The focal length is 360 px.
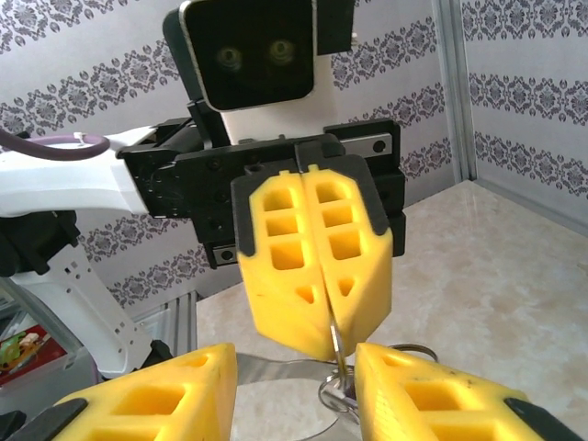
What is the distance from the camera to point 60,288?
40.2 centimetres

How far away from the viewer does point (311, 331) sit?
4.08 inches

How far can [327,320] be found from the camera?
10.1cm

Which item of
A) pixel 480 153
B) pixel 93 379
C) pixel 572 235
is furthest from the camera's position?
pixel 480 153

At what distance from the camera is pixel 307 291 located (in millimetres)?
108

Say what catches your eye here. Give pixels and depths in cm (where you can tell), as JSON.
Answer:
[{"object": "dark hoop band", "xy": [276, 367]}, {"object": "thin silvery strip", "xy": [338, 353], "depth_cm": 10.1}]

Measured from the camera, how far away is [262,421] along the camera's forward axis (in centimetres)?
52.4

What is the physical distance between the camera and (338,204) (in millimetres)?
126

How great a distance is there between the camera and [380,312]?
117 millimetres

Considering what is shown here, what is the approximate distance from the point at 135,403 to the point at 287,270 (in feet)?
0.179

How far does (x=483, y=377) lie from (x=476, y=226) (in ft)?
1.116

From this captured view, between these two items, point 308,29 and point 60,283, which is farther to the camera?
point 60,283

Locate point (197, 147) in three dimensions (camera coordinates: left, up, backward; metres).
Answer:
(0.067, 0.053, -0.249)

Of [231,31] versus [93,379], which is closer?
[231,31]

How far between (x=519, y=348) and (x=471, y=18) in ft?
1.999

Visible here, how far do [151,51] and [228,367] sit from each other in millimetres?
692

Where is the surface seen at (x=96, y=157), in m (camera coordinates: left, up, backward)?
(0.149, 0.050, -0.270)

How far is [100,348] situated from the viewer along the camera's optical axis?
0.457m
